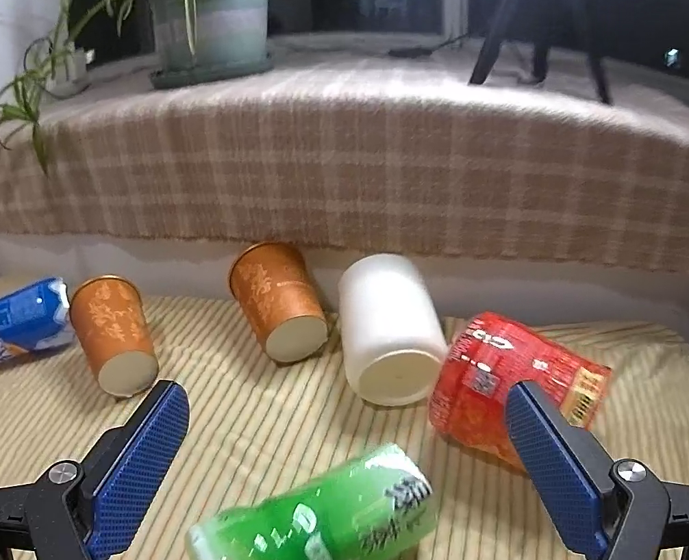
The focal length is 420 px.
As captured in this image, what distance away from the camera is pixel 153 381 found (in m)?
0.31

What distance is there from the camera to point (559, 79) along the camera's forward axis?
38.2cm

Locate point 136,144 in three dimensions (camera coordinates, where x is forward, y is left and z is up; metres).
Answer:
(0.331, 0.186, 0.120)

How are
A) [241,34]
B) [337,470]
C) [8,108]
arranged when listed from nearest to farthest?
[337,470] < [8,108] < [241,34]

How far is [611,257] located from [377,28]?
880mm

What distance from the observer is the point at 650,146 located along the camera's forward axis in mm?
254

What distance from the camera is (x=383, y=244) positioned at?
348 mm

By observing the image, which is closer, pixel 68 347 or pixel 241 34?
pixel 68 347

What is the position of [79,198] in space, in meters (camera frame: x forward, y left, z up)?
(0.375, 0.280, 0.084)

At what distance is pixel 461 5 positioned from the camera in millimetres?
814

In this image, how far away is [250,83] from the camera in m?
0.35

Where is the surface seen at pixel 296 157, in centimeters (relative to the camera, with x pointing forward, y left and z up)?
(31.5, 3.7, 9.5)

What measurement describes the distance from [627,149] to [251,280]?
12.48 inches

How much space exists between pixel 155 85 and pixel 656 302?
1.854 feet

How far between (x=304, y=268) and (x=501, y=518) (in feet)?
0.80

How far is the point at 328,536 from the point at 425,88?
0.995ft

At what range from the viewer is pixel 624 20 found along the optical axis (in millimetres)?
759

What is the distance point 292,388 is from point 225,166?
0.19 m

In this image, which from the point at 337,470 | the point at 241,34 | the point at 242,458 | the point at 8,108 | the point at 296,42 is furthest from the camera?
the point at 296,42

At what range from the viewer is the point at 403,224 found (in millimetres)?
334

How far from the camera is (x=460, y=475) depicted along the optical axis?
24.3 centimetres

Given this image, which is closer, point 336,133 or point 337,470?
point 337,470

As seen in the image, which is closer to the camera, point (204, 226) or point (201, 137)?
point (201, 137)
